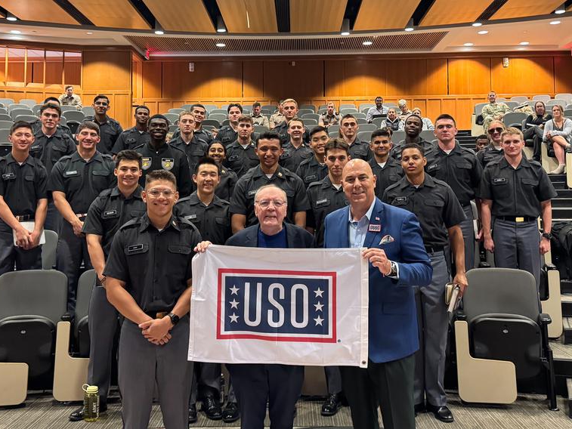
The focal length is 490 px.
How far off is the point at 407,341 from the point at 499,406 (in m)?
1.78

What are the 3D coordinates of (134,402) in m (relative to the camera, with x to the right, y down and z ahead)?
(-0.74, 0.91, 2.37)

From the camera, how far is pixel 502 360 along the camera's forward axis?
3.46 metres

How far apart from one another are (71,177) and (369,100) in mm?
12685

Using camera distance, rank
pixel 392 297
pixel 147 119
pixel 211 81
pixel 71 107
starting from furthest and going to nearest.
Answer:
pixel 211 81 > pixel 71 107 > pixel 147 119 > pixel 392 297

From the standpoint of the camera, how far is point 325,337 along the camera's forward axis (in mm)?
2296

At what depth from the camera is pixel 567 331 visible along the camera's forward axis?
4.16 meters

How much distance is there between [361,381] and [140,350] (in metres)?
1.08

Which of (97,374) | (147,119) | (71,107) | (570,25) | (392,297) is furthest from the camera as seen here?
(570,25)

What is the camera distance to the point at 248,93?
50.4 ft

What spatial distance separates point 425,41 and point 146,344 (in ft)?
44.6

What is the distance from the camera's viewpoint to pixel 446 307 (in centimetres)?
334

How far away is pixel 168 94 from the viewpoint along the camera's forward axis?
15.4 meters

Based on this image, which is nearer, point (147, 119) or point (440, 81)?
point (147, 119)

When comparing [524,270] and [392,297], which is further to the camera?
[524,270]

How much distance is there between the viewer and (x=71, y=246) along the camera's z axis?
12.6 feet

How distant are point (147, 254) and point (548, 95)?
1492cm

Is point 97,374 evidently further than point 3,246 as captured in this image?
No

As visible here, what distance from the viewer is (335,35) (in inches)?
513

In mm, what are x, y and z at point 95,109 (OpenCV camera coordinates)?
(-2235, -1237, 5689)

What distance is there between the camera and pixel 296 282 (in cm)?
235

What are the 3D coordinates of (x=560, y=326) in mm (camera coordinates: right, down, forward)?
(2326, 952, 4202)

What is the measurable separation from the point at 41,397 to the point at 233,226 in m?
1.97
